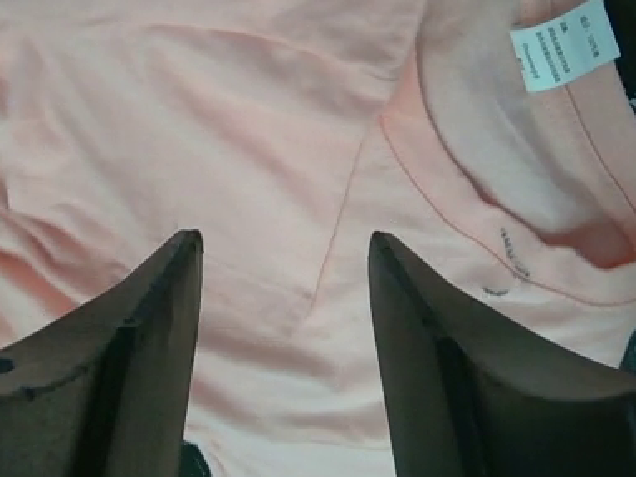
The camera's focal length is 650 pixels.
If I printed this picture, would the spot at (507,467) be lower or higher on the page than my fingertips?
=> lower
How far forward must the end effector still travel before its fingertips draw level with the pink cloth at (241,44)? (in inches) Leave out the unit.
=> 5.0
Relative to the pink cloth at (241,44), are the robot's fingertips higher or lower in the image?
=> lower
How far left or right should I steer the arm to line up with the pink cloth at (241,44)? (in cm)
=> left by 1.8
